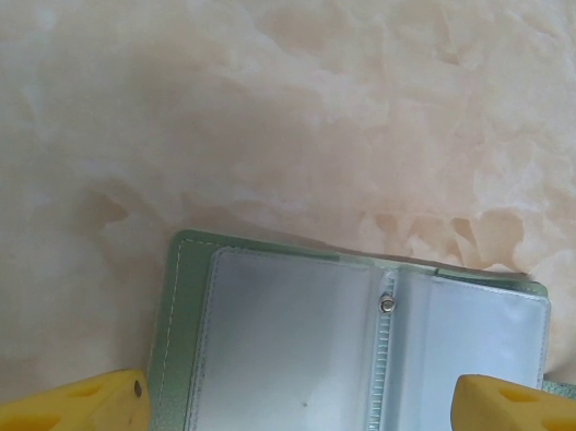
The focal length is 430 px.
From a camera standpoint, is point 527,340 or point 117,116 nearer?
point 117,116

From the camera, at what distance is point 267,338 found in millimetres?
135

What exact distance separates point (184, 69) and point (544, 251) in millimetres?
169

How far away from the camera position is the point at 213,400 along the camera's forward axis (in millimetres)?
128

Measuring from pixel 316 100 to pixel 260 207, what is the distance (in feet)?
0.144

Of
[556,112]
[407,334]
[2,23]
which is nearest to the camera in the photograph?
[2,23]

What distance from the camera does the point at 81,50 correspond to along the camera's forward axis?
0.419 ft

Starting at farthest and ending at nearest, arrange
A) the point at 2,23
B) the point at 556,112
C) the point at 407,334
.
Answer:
the point at 556,112 → the point at 407,334 → the point at 2,23

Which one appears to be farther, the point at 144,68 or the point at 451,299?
the point at 451,299

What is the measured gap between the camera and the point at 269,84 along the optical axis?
0.486 ft

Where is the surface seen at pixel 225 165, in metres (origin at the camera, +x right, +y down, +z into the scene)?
(-0.020, -0.016, 0.140)

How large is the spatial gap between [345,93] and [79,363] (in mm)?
124

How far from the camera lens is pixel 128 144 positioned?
0.426ft

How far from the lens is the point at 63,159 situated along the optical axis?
4.85 inches

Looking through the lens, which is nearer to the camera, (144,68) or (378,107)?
(144,68)

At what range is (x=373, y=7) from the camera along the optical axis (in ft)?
0.547

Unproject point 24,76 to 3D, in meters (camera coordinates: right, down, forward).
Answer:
(-0.073, -0.038, 0.122)

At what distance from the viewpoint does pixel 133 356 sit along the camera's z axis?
0.409 feet

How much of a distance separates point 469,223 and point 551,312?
0.201 ft

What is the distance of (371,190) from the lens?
15.9 centimetres

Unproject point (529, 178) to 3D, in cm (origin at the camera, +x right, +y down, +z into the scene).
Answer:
(10.8, -1.7, 18.9)

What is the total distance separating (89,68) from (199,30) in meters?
0.036

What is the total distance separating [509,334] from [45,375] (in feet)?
0.523
